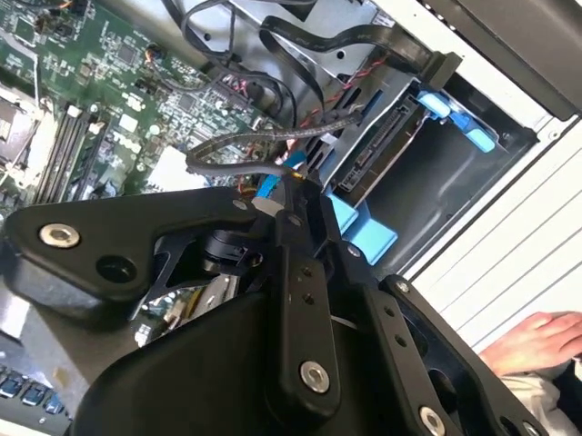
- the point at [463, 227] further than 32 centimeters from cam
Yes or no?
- No.
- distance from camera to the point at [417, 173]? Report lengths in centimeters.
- Roughly 26.5 centimeters from the viewpoint.
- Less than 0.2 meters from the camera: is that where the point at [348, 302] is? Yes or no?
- Yes.
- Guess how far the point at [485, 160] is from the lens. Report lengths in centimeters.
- Somewhere near 20.4 centimeters.
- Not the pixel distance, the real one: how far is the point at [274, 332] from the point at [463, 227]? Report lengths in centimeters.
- Best guess: 15.9 centimeters.
